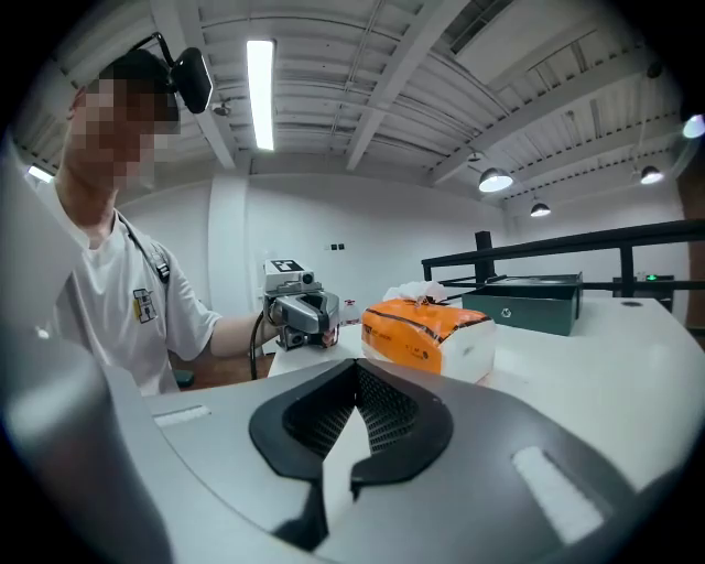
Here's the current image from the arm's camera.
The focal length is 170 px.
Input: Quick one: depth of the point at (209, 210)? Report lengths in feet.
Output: 5.2 ft
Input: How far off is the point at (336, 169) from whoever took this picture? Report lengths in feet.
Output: 6.9 ft
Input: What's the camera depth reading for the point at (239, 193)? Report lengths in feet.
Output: 5.5 ft
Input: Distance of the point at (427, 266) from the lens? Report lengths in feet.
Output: 4.7 ft
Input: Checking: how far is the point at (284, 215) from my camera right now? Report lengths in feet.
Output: 6.4 ft
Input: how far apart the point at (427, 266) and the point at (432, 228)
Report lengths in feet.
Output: 4.6 ft
